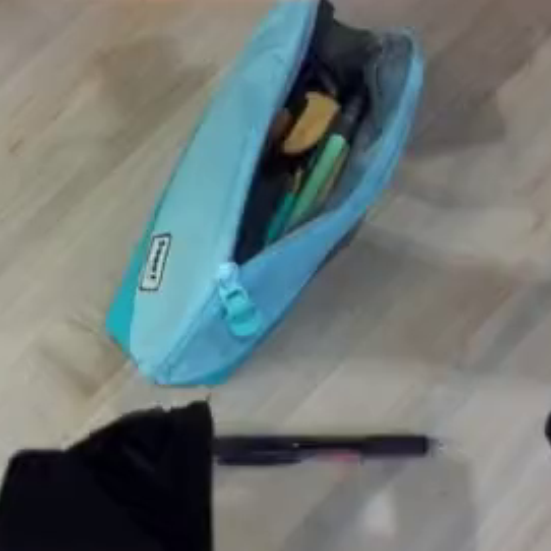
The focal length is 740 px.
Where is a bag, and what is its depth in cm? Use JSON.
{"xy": [212, 285], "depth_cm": 34.8}
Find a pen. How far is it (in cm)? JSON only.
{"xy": [240, 450], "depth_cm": 42.1}
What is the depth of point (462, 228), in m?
0.451
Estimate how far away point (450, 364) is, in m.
0.437
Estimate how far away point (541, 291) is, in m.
0.444
